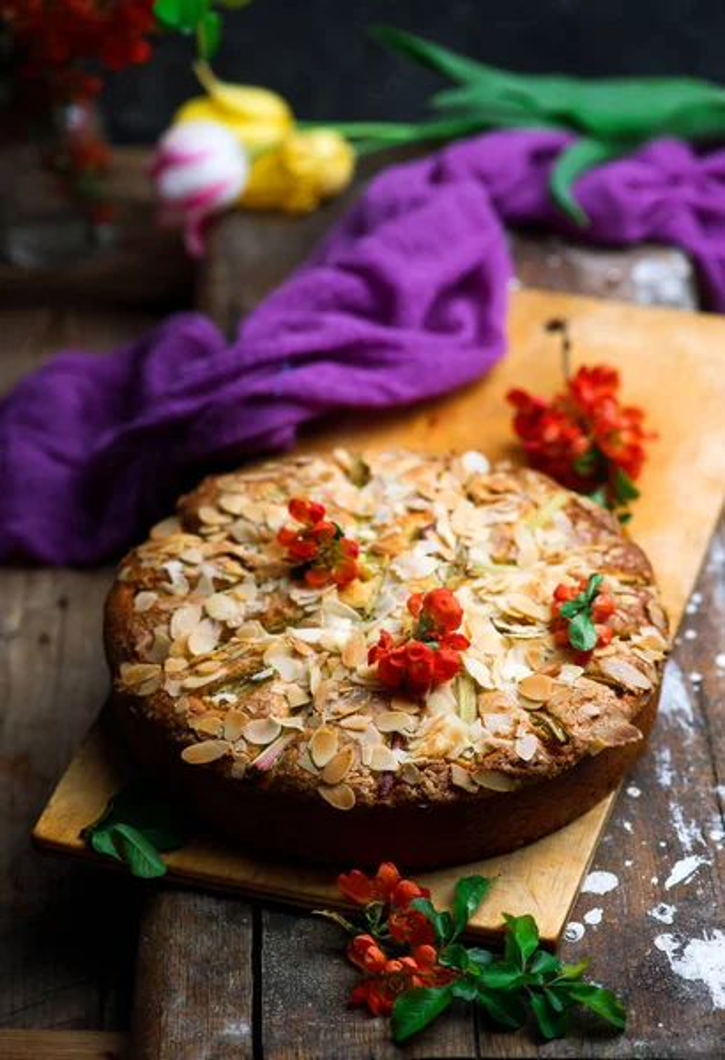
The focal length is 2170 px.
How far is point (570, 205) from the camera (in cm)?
118.2
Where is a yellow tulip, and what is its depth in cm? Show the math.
Location: (239, 110)
Edges: (190, 99), (292, 128)
Apparent size = √((292 − 190)² + (128 − 99)²) = 106 px
Real size ≈ 6.2 cm
Depth = focal length × real size ÷ apparent size = 2170 × 6.2 ÷ 106 = 126.9 cm
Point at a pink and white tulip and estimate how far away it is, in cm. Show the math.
Location: (197, 175)
Edges: (190, 253), (209, 121)
Apparent size = √((209 − 190)² + (253 − 121)²) = 133 px
Real size ≈ 7.6 cm
Depth = focal length × real size ÷ apparent size = 2170 × 7.6 ÷ 133 = 124.0 cm
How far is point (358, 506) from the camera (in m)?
0.959
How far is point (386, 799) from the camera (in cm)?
85.5
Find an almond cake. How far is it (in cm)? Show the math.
Location: (382, 658)
Edges: (106, 647), (663, 658)
Apparent size = √((663 − 106)² + (658 − 647)²) = 557 px
Real size ≈ 22.9 cm
Depth = focal length × real size ÷ apparent size = 2170 × 22.9 ÷ 557 = 89.2 cm
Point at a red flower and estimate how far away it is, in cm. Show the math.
Location: (582, 431)
Edges: (508, 400), (644, 456)
Apparent size = √((644 − 508)² + (456 − 400)²) = 147 px
Real size ≈ 6.9 cm
Depth = focal length × real size ÷ apparent size = 2170 × 6.9 ÷ 147 = 101.9 cm
